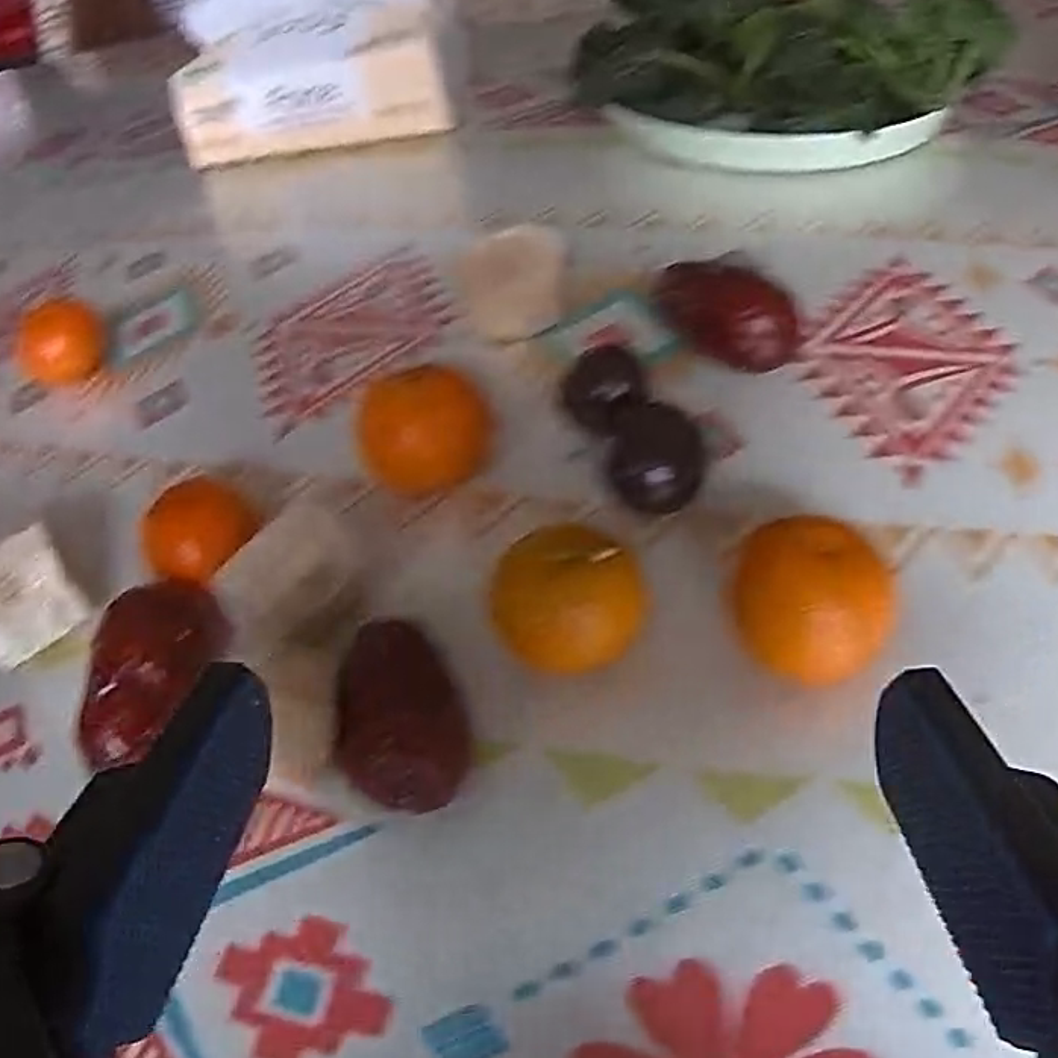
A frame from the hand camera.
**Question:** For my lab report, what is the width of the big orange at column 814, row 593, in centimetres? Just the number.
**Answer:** 3.4

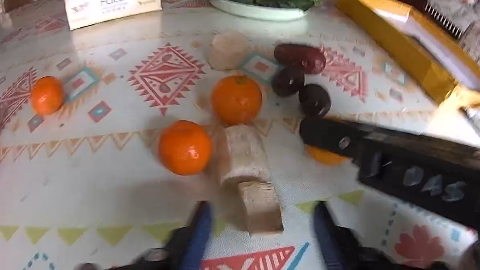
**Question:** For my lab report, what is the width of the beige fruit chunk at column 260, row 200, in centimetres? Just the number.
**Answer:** 1.6

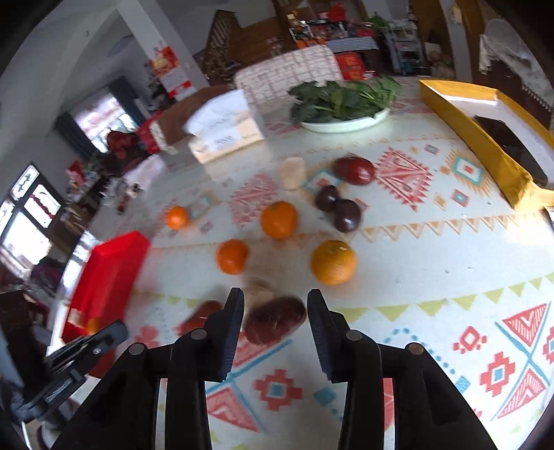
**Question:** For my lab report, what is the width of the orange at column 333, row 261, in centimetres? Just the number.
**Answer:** 3.3

